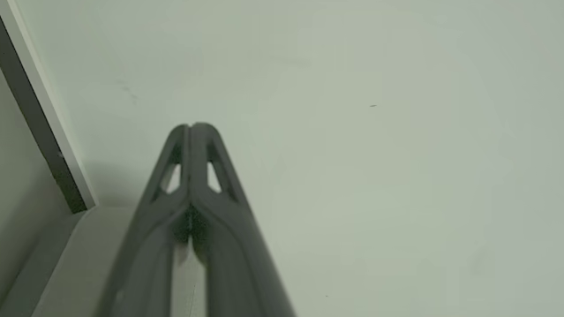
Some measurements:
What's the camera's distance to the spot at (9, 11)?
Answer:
513 mm
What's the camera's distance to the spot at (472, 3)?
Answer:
559 mm
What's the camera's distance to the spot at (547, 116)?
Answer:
664 mm
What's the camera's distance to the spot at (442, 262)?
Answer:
763 mm
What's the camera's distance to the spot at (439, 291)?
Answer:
799 mm
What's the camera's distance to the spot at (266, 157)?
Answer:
714 mm
